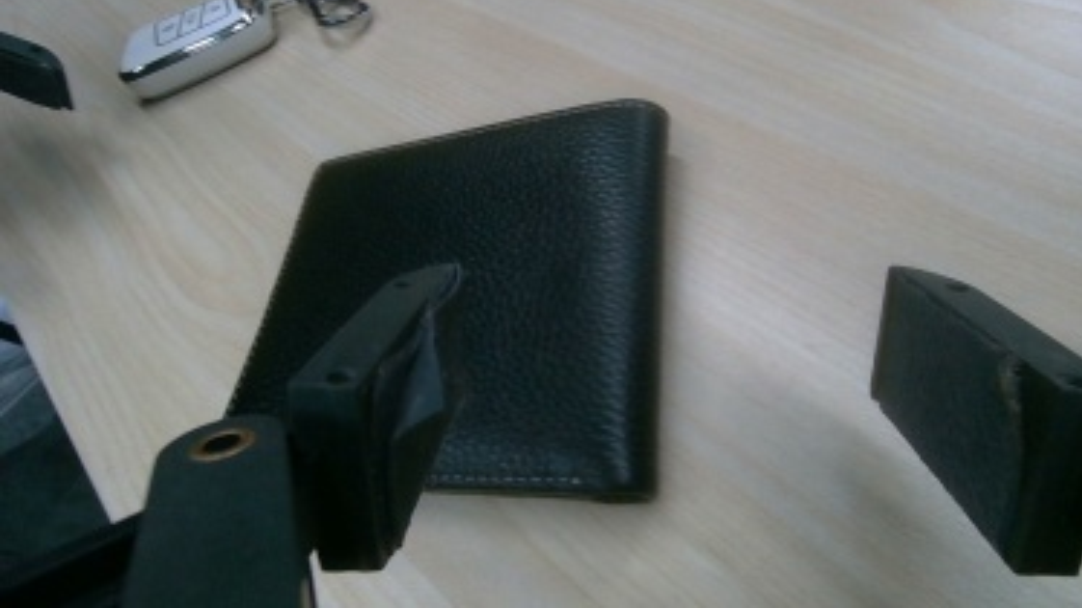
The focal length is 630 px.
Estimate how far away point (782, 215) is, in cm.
16.5
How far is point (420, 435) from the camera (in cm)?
7.8
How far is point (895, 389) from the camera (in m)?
0.09
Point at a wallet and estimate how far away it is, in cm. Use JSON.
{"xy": [522, 198], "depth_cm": 16.7}
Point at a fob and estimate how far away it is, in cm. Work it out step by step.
Location: (186, 47)
Endpoints: (119, 74), (269, 14)
Span in the image = sqrt((269 - 119)^2 + (74 - 14)^2) = 162 px
Real span: about 6.7 cm
Distance from the camera = focal length * real span / span in the image = 630 * 6.7 / 162 = 26.1 cm
